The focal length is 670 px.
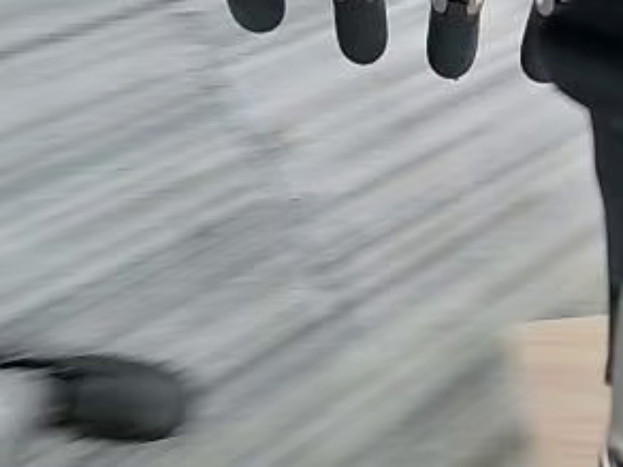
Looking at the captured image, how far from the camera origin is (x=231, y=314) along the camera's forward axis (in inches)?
25.01

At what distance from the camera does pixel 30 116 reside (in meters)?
0.62

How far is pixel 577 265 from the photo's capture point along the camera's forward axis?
2.426 ft

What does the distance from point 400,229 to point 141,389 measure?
0.942ft

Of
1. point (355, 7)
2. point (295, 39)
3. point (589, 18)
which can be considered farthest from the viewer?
point (295, 39)

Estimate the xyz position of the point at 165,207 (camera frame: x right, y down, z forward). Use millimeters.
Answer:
(-132, -24, 636)

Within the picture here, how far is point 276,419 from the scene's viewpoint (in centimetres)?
63.1

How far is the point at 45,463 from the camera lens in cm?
58.2

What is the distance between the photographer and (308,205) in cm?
66.9

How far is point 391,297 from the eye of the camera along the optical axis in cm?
67.6

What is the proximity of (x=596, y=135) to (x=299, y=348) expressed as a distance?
587 millimetres

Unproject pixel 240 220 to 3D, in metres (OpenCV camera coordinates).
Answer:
(-0.066, -0.013, 0.651)

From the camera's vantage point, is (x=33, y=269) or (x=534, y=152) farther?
(x=534, y=152)

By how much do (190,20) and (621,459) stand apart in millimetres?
639

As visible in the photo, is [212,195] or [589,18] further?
[212,195]

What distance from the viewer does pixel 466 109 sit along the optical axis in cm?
73.3

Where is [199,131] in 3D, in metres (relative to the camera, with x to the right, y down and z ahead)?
(-0.105, -0.099, 0.655)

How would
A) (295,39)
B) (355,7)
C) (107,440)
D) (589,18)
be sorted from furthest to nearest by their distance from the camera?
(295,39), (107,440), (355,7), (589,18)

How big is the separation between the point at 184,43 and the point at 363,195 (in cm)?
22.8

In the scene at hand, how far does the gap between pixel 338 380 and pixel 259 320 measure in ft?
0.32

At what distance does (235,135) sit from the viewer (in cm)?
66.3

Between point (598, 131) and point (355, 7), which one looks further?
point (355, 7)

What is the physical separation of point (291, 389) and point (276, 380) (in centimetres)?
1.7
